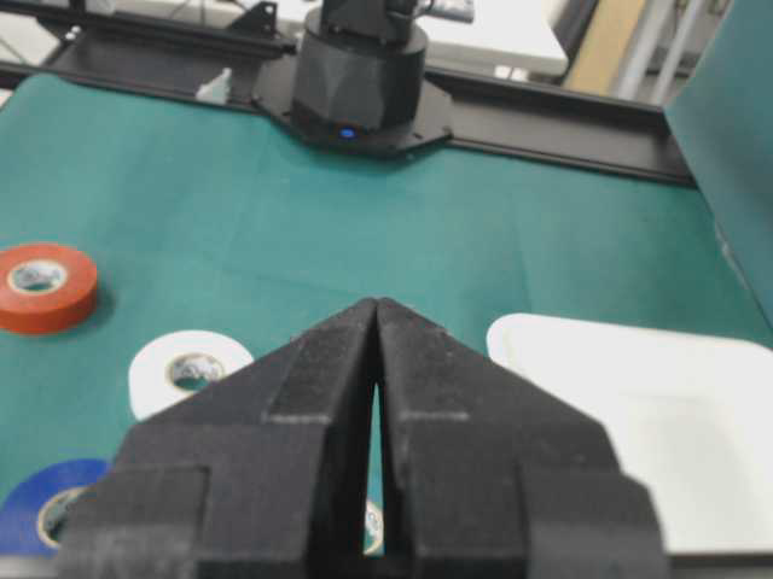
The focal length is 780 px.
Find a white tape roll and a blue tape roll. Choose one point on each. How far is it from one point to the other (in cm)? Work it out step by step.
White tape roll: pixel (195, 355), depth ~ 47.4 cm
Blue tape roll: pixel (19, 537), depth ~ 36.8 cm
Offset across the image ~ 9.7 cm
Depth offset = 47.4 - 36.8 = 10.6 cm
Straight-line distance = sqrt(offset across the image**2 + depth offset**2) = sqrt(9.7**2 + 10.6**2) = 14.4 cm
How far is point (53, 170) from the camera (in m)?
0.63
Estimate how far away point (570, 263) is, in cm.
66.4
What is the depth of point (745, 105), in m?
0.74
